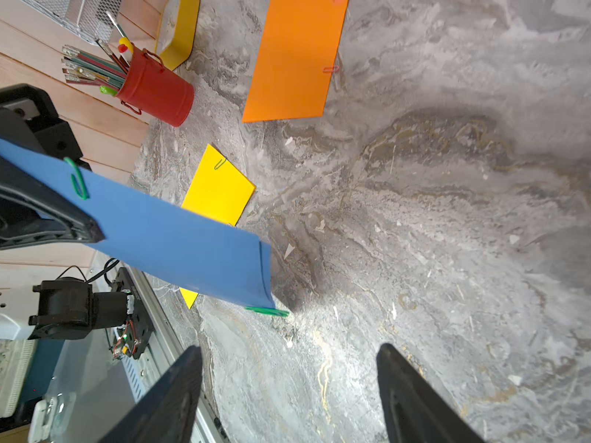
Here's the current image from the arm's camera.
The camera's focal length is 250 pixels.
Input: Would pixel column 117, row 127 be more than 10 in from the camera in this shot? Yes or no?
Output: Yes.
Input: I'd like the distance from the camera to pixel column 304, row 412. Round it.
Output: Approx. 10 in.
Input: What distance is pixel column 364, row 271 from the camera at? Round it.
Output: Approx. 9 in.
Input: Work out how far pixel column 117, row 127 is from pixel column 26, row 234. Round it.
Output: Approx. 24 in.
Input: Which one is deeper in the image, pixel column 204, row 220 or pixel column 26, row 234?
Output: Pixel column 26, row 234.
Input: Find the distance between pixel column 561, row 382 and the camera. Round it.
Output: Approx. 6 in.
